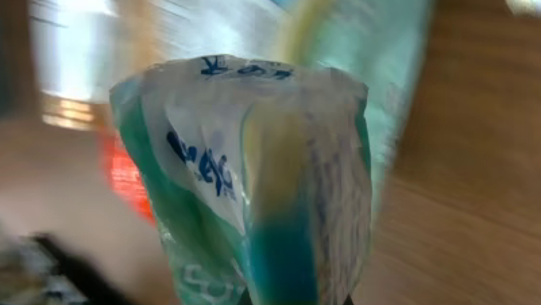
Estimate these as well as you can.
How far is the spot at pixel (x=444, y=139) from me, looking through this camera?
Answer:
around 0.191 metres
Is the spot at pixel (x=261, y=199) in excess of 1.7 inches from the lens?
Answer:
yes
